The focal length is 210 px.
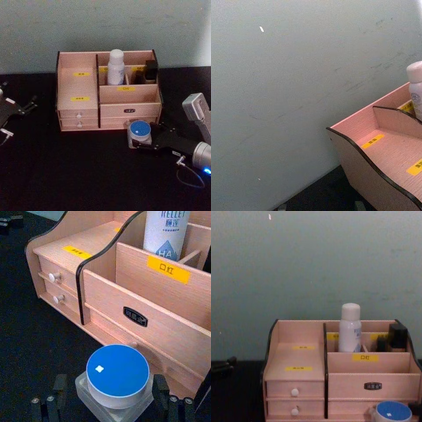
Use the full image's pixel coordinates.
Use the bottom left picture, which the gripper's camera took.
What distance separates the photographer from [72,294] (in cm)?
28.6

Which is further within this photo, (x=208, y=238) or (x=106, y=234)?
(x=106, y=234)

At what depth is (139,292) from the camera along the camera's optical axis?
27.4 centimetres

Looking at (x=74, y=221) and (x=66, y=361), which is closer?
(x=66, y=361)

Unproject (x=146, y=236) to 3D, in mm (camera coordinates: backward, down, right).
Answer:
(-242, -91, 46)

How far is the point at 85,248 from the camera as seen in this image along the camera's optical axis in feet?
0.988

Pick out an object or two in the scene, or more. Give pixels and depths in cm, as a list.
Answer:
- facial cleanser (168, 221): 21.3 cm
- tiered storage box (161, 314): 18.7 cm
- watermelon frost (118, 371): 18.2 cm

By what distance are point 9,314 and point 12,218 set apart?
14.6cm

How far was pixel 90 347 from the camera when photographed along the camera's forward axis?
0.894 ft

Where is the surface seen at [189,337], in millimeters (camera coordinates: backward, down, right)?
(-177, 17, 69)

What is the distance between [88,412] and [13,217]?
295mm

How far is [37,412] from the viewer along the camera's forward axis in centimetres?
12.7

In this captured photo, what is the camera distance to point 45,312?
12.79 inches

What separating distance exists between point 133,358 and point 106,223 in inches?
10.98

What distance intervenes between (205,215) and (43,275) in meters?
0.239

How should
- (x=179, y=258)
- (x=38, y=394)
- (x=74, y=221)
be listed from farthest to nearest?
(x=74, y=221) → (x=179, y=258) → (x=38, y=394)

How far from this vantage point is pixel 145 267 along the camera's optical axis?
0.810ft

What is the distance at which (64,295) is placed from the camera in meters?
0.312
